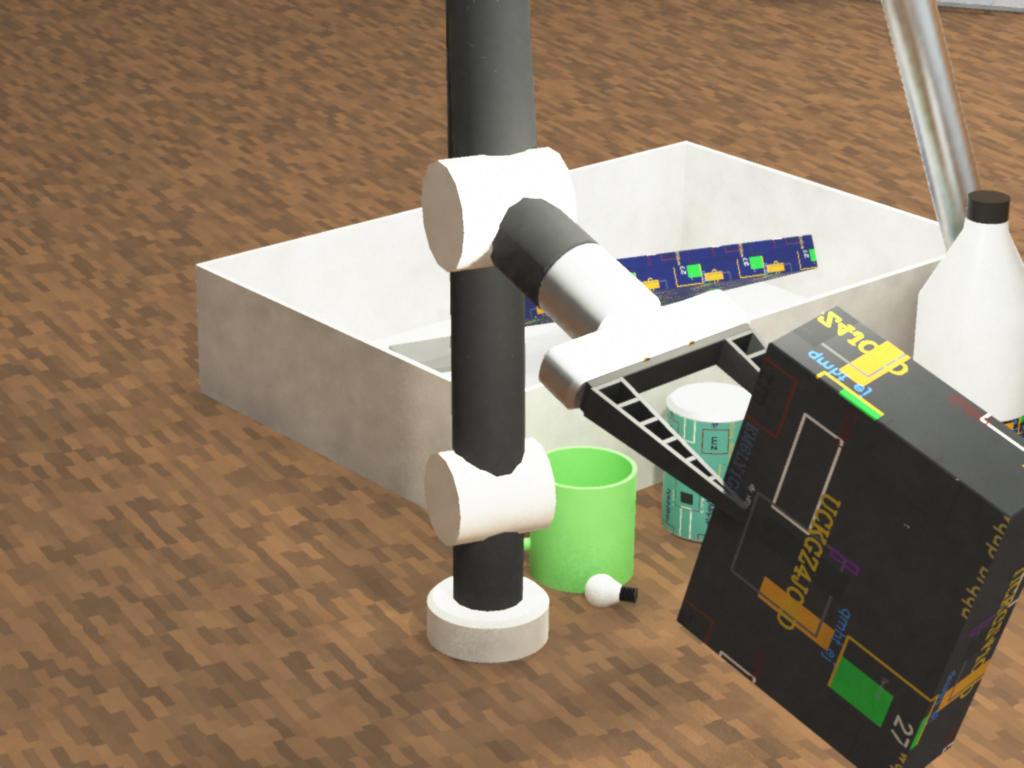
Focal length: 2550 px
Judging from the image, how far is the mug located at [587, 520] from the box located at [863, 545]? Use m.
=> 0.59 m.
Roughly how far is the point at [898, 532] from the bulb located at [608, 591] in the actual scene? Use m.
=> 0.60 m.
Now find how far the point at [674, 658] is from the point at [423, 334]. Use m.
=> 0.66 m.
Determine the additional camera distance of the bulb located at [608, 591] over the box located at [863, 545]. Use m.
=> 0.56 m.
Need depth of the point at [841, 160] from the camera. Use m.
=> 2.95 m.
